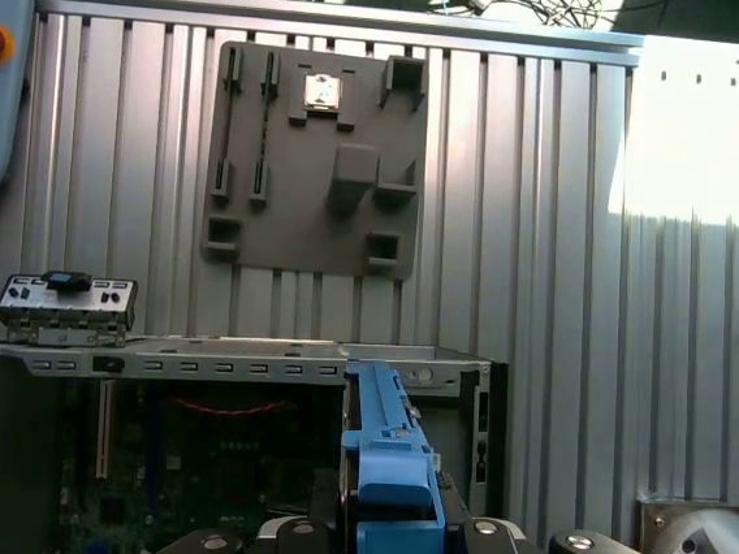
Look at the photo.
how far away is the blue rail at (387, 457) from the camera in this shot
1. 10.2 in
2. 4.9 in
2.
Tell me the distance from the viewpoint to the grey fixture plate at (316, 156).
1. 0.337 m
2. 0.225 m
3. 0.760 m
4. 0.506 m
4.
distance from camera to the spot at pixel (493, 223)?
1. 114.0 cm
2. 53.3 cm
2.
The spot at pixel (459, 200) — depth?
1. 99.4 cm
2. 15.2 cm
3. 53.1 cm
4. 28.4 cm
3.
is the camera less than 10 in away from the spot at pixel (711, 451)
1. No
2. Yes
1.
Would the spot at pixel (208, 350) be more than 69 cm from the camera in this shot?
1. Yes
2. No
2.
